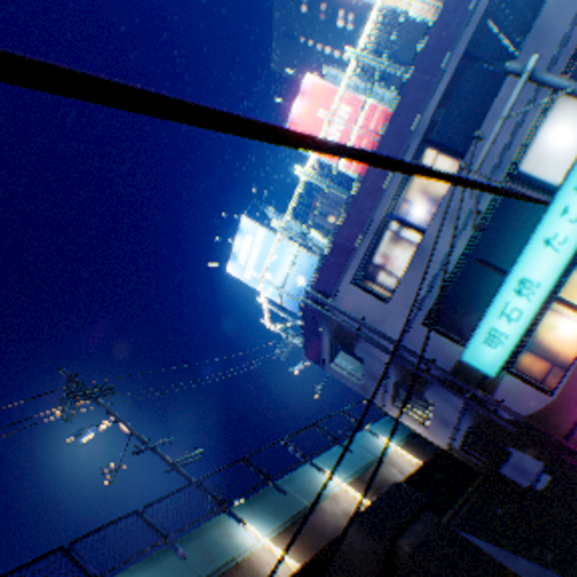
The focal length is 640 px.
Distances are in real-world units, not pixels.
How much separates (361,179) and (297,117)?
4.87 metres

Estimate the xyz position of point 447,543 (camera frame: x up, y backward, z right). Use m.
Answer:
(-7.97, -19.84, 4.85)

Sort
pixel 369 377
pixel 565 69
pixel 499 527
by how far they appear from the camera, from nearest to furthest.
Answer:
pixel 565 69 → pixel 369 377 → pixel 499 527

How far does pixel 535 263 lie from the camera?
20.9m

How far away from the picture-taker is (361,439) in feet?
84.1

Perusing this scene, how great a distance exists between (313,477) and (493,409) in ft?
20.7

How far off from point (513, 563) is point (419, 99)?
39607 millimetres

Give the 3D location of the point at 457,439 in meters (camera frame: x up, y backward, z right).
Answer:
(-5.66, -23.95, 6.10)

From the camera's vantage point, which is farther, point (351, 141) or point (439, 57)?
point (351, 141)

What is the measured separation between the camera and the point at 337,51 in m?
76.7

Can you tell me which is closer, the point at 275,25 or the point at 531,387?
the point at 531,387

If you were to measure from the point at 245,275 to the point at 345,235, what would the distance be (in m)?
5.88

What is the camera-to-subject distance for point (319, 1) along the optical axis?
77501 millimetres

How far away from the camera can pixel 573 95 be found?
37.7 ft

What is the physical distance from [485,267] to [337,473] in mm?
8544

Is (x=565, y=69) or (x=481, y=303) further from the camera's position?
(x=481, y=303)

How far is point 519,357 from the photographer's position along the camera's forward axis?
21.9 m

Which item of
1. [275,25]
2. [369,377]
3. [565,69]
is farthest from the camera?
[275,25]

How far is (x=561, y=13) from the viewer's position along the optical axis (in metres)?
20.4

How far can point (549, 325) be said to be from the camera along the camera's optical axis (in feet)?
70.3

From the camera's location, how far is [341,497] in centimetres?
2111

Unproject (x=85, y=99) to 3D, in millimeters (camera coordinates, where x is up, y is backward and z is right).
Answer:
(269, -922, -296)

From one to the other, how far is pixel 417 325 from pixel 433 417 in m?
3.76
